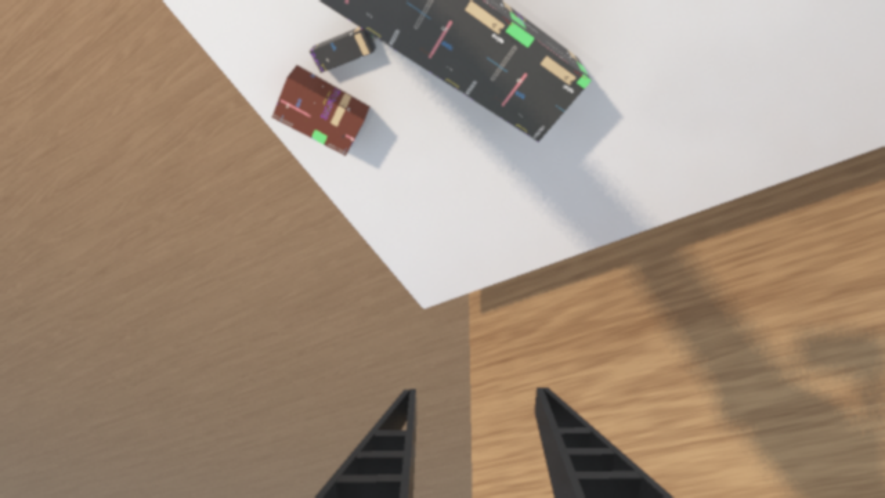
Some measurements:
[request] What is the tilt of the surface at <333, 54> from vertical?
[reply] 90 deg
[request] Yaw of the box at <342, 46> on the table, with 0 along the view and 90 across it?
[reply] 68 deg
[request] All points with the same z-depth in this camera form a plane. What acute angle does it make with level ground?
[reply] 41 deg
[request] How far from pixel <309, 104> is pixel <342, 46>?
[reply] 64 millimetres
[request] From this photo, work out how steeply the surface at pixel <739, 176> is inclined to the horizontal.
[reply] 0 deg
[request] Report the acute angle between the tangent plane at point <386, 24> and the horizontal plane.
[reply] 0 deg
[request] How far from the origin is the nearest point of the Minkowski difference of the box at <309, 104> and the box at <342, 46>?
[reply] 12 millimetres
